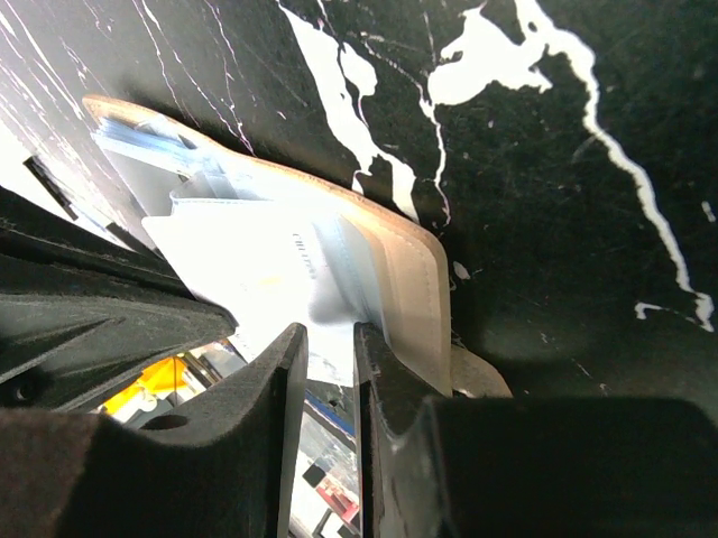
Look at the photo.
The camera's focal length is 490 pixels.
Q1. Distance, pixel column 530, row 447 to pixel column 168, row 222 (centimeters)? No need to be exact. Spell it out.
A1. thirteen centimetres

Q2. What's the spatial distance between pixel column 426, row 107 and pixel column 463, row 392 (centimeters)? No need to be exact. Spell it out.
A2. eight centimetres

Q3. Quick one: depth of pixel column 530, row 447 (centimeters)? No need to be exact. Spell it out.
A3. three centimetres

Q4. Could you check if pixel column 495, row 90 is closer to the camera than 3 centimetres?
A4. no

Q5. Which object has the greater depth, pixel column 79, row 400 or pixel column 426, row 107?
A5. pixel column 79, row 400

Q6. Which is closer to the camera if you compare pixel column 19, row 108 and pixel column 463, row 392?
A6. pixel column 463, row 392

